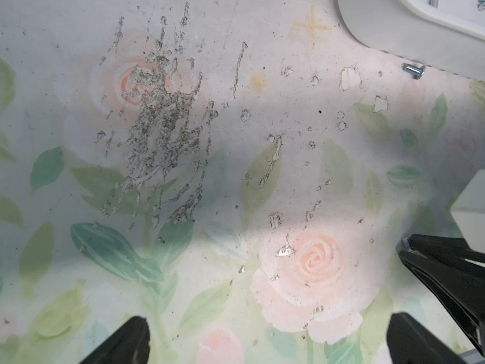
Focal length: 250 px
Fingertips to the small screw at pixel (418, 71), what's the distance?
22.9 cm
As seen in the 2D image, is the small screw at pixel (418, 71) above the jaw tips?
yes
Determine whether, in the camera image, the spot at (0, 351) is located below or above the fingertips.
below
